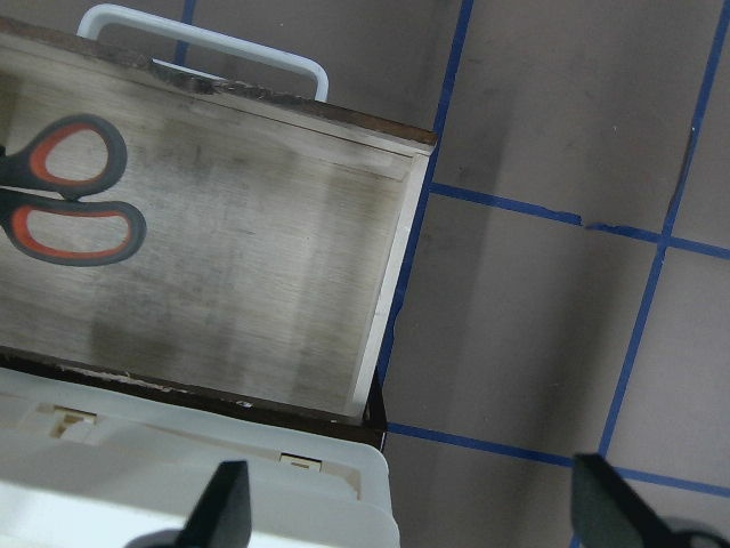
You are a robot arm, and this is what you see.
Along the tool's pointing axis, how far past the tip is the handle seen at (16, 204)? 22.0 centimeters
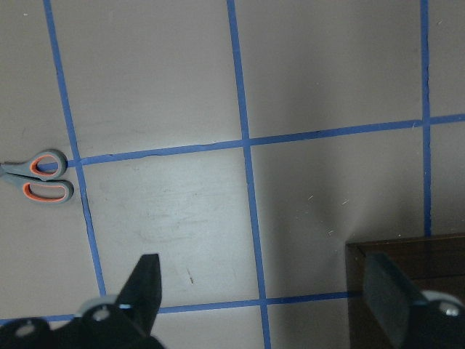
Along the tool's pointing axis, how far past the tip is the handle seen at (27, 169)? 30.5 centimeters
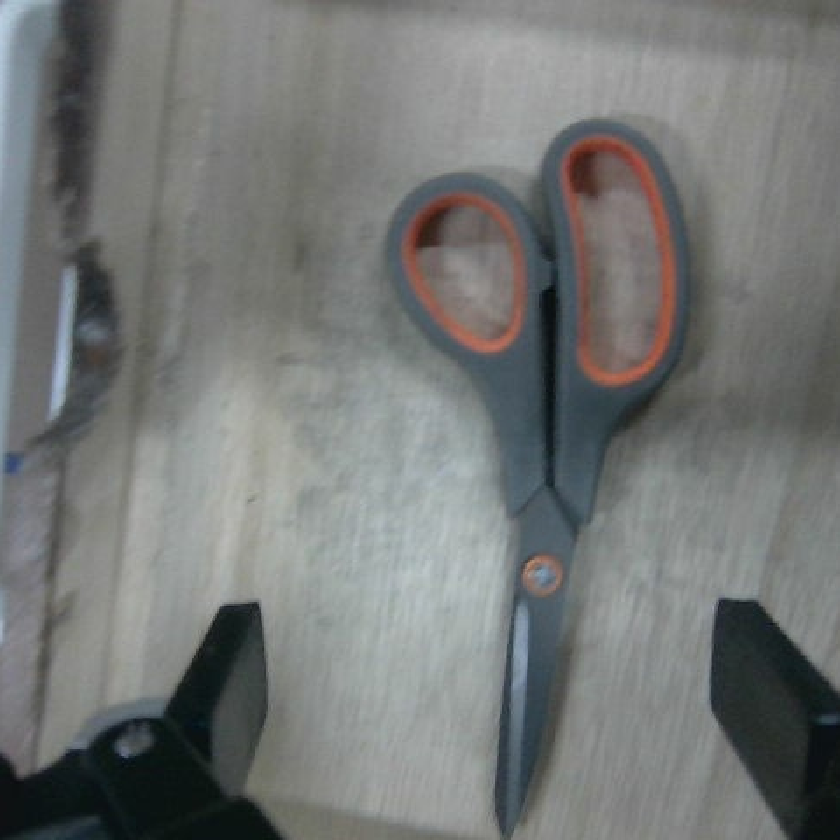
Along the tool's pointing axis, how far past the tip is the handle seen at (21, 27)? 5.5 centimeters
